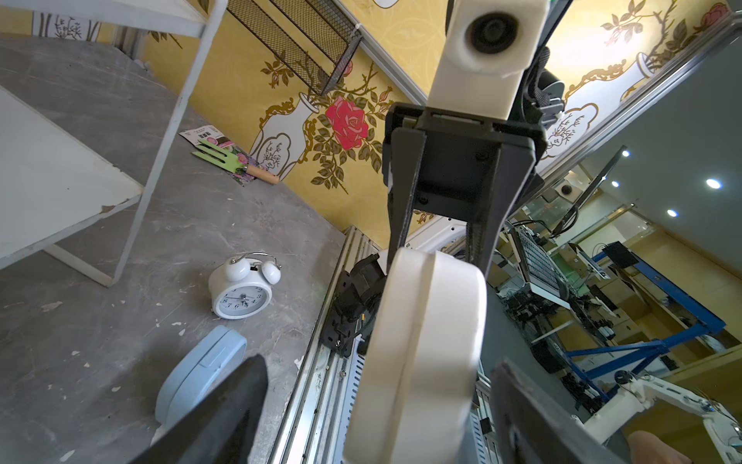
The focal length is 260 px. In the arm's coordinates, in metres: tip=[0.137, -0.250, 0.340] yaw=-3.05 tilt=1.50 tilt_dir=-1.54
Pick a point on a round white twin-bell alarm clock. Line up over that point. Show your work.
Round white twin-bell alarm clock: at (240, 281)
Where the gripper would land: (373, 371)
Error right in the image ≈ -0.037 m
Error up in the image ≈ 0.214 m
Image right, in the arm's axes = (cos(yaw), sin(yaw)) = (cos(-3.05), sin(-3.05)) = (-0.996, -0.091)
Image up, in the arm's axes = (-sin(yaw), cos(yaw)) = (0.091, -0.996)
Move = error right × image right + error up × image up = -0.037 × (-0.996, -0.091) + 0.214 × (0.091, -0.996) = (0.056, -0.210) m
Target = tip + move = (0.137, -0.250) + (0.056, -0.210) = (0.193, -0.460) m
Length of the move = √(0.056² + (-0.210)²) = 0.217 m
Lined up before moving (within 0.02 m)? 0.217 ≥ 0.02, so no
